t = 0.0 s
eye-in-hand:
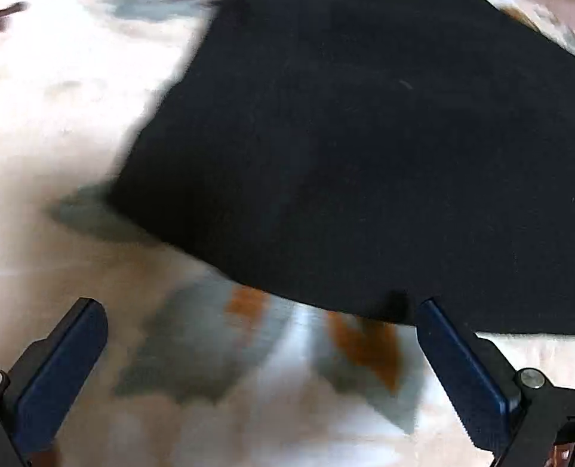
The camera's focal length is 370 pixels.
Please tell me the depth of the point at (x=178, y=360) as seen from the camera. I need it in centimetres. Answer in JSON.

{"value_cm": 11}

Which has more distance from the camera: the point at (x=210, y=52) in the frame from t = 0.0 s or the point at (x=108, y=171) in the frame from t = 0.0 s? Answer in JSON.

{"value": "point at (x=210, y=52) in the frame from t = 0.0 s"}

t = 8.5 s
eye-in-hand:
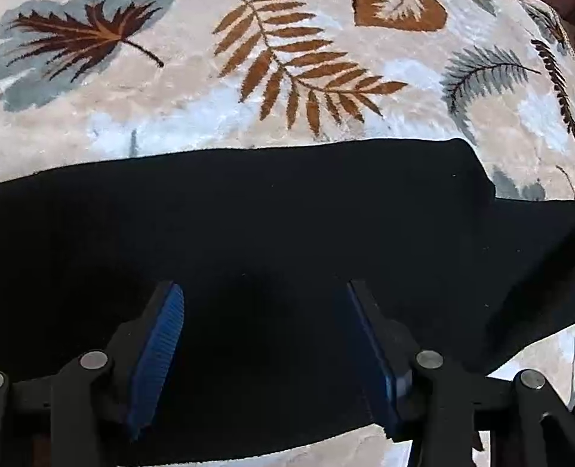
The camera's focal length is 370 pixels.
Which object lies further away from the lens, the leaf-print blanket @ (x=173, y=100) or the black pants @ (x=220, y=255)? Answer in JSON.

{"value": "leaf-print blanket"}

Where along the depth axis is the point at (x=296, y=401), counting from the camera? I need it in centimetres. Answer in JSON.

{"value_cm": 16}

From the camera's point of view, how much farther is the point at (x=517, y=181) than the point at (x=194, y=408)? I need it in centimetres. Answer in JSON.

{"value_cm": 14}

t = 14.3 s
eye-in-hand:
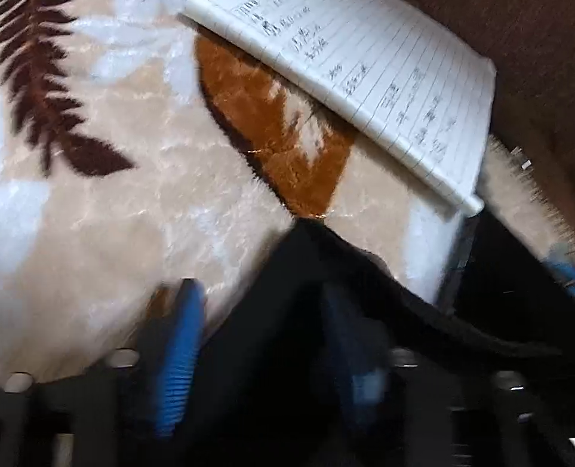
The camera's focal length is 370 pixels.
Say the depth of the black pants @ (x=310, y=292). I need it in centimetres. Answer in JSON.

{"value_cm": 14}

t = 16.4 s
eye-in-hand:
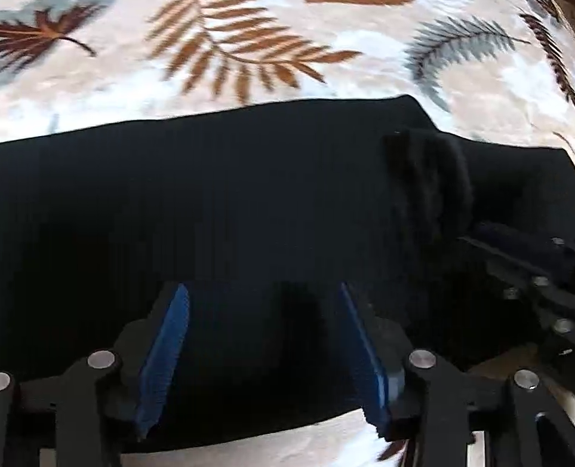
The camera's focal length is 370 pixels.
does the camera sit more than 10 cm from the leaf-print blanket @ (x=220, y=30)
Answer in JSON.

{"value": true}

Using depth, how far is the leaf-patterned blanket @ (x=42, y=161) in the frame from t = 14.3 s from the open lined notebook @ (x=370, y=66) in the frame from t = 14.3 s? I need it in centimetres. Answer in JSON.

{"value_cm": 19}

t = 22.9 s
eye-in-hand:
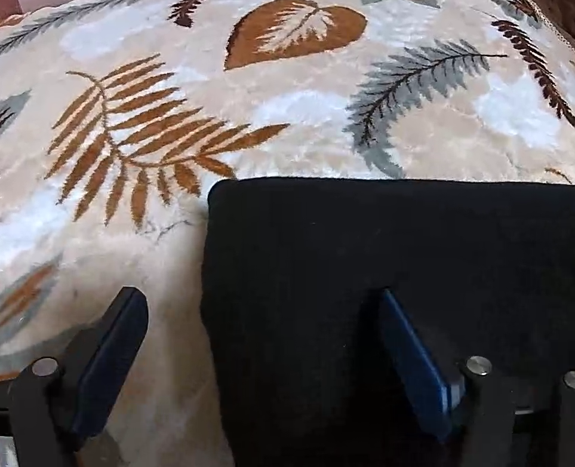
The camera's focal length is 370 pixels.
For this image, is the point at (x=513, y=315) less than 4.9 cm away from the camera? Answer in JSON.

{"value": false}

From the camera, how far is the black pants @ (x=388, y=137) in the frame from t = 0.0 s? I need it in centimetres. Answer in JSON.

{"value_cm": 15}

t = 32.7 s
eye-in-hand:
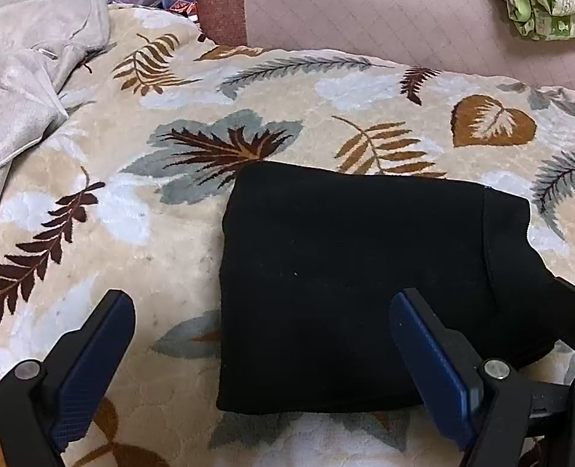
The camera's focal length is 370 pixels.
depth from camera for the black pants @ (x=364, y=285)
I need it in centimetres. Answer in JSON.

{"value_cm": 20}

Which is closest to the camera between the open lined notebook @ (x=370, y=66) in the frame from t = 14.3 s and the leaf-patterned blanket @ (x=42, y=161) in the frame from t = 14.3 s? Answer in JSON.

{"value": "leaf-patterned blanket"}

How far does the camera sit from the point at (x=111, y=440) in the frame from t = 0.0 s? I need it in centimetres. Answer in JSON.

{"value_cm": 9}

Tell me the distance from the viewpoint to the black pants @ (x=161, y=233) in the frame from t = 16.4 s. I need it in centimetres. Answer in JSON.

{"value_cm": 15}

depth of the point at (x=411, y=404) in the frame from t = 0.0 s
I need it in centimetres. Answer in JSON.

{"value_cm": 12}

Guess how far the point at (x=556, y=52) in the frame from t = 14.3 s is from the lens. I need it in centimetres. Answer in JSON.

{"value_cm": 22}

